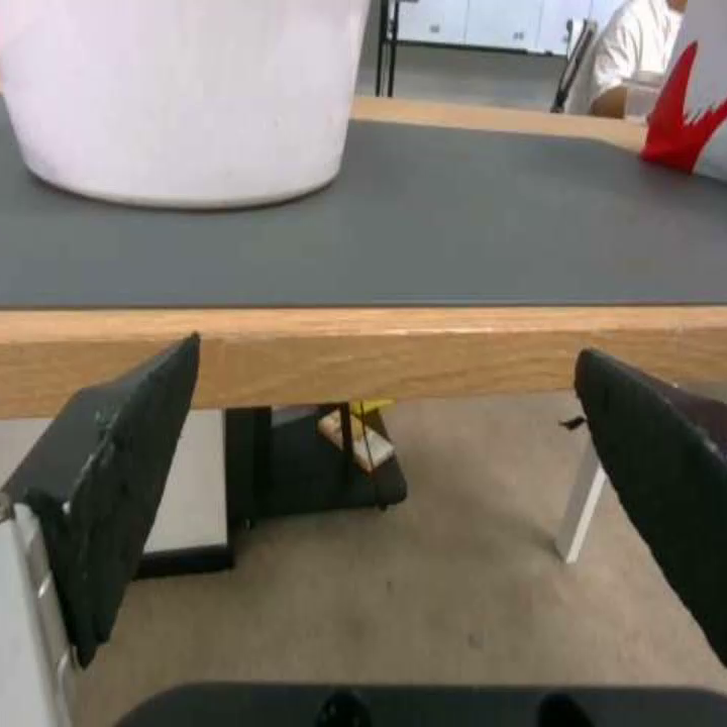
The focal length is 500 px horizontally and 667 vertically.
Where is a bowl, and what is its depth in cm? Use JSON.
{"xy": [178, 95], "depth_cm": 23.5}
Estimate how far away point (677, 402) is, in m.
0.096
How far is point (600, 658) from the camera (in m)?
1.035
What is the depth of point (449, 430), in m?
1.572
